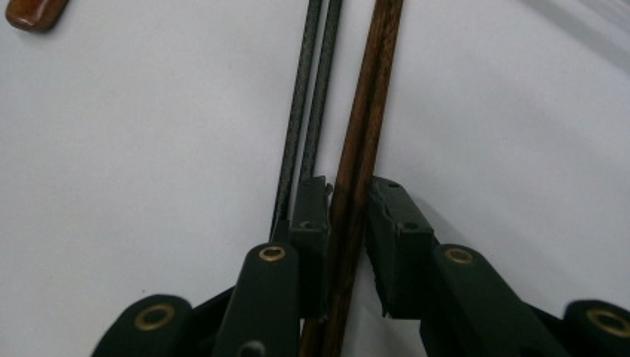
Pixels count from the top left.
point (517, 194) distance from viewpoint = 10.5 centimetres
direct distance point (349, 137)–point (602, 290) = 8.9 centimetres
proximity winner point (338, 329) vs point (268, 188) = point (338, 329)
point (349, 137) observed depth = 9.8 centimetres
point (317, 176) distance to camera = 9.3 centimetres
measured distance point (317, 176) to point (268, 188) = 2.5 centimetres
